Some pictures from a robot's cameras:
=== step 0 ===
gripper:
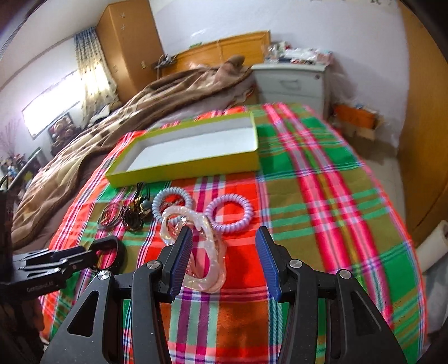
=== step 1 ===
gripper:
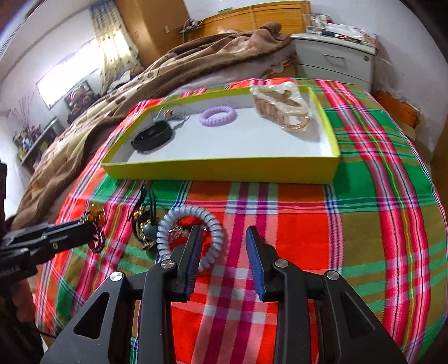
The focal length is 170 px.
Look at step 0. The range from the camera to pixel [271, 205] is 19 centimetres.
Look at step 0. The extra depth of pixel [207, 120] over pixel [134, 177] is 8 centimetres.
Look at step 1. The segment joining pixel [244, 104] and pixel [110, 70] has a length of 257 centimetres.
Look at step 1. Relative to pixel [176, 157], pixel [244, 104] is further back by 3 centimetres.
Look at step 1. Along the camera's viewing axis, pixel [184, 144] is 22 centimetres out.
